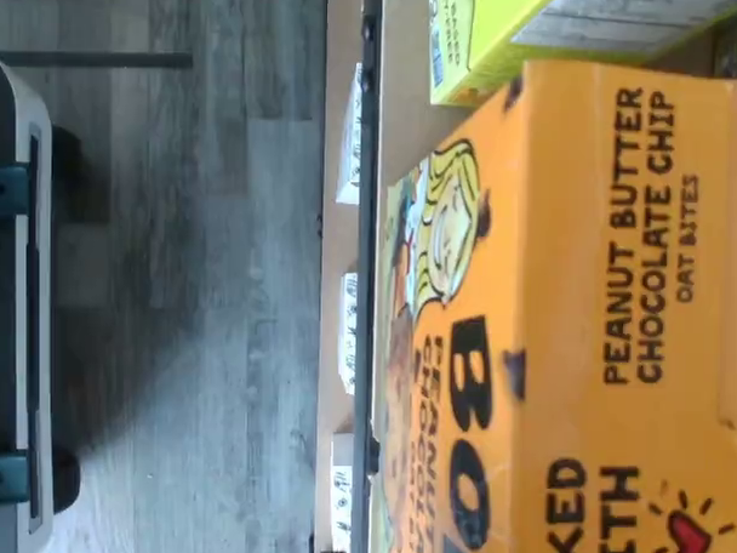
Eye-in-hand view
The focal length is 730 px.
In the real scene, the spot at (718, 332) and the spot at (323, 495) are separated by 82 cm, point to point.
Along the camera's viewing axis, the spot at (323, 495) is 89 cm out.
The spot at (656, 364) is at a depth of 12 cm.
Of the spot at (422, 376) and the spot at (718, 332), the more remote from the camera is the spot at (422, 376).
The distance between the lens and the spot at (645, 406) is 12 cm.
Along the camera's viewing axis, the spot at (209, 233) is 96 cm out.
